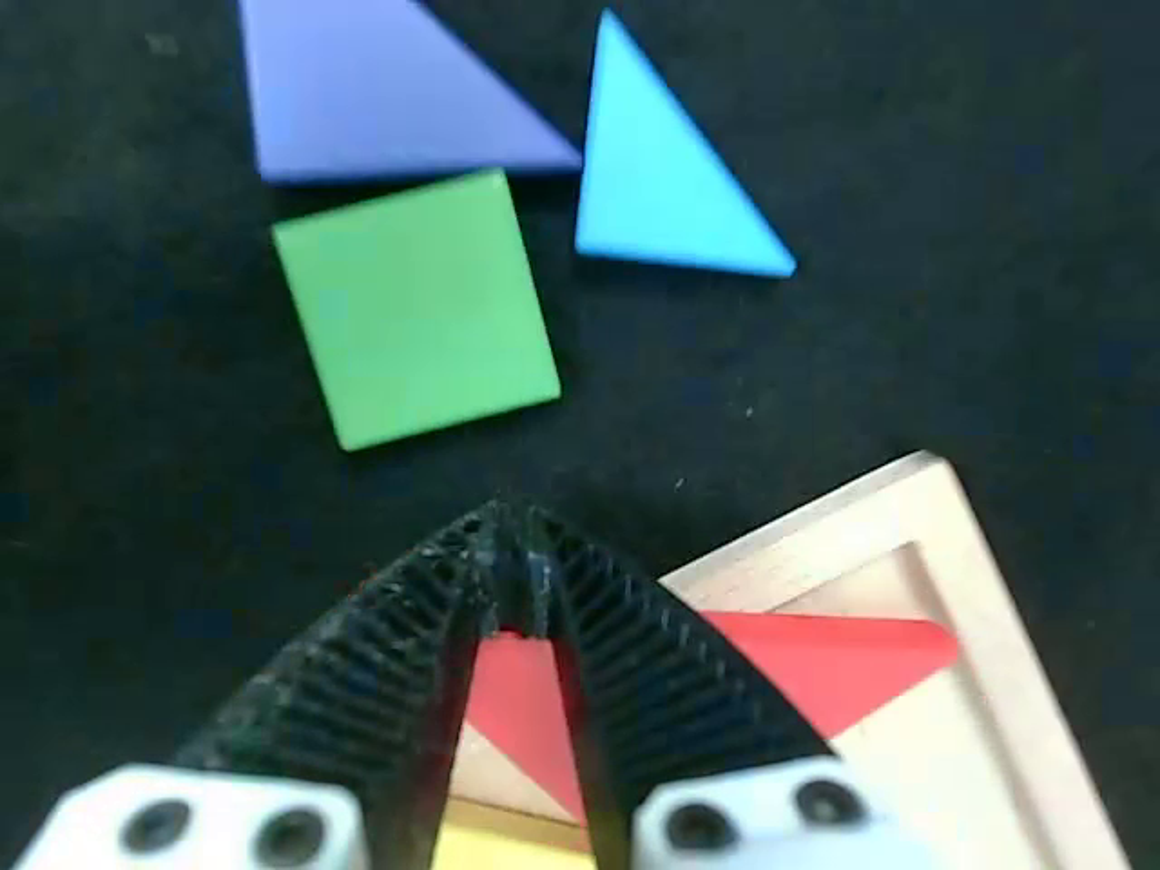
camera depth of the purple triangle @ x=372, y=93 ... 128 mm
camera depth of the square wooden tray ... 142 mm
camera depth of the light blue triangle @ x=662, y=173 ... 133 mm
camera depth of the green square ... 127 mm
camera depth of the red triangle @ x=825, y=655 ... 138 mm
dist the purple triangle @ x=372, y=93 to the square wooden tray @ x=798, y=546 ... 102 mm
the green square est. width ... 36 mm
